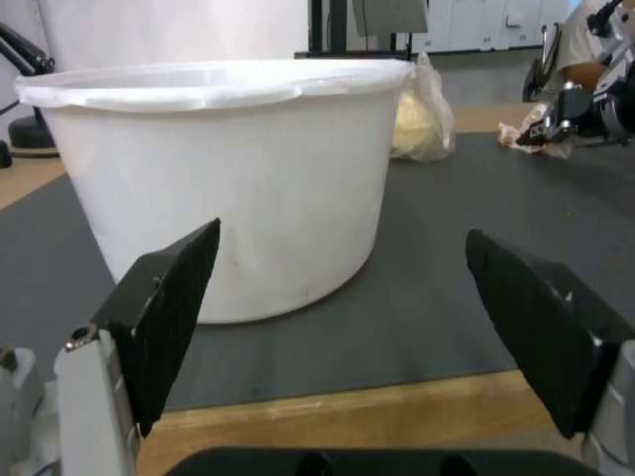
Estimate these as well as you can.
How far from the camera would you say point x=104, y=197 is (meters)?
0.139 m.
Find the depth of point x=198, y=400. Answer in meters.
0.134 m.
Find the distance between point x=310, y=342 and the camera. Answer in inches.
6.2 in.
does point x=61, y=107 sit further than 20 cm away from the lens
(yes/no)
No.
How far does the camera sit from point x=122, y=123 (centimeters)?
11.6 cm.
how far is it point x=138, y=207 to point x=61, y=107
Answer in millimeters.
37 mm.
